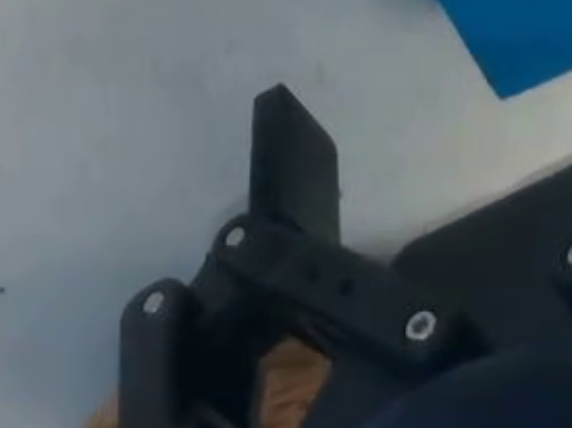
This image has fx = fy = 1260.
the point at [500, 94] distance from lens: 10.9 inches.
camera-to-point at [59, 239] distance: 15.2 inches.
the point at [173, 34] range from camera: 13.1 inches.
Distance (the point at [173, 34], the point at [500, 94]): 3.8 inches.
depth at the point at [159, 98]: 13.7 inches.
